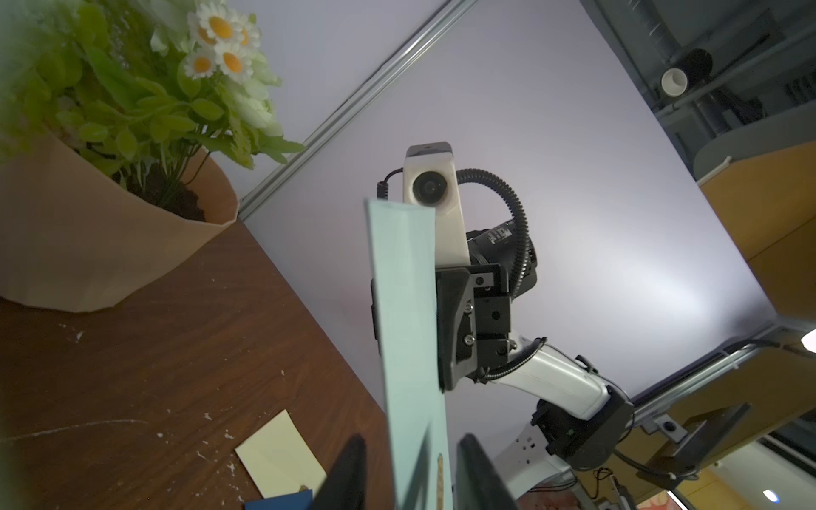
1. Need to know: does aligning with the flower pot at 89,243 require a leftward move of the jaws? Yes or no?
Yes.
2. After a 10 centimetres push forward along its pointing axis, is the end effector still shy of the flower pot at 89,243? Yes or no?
Yes.
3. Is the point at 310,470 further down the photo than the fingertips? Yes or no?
Yes.
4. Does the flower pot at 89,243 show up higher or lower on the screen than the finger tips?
Higher.
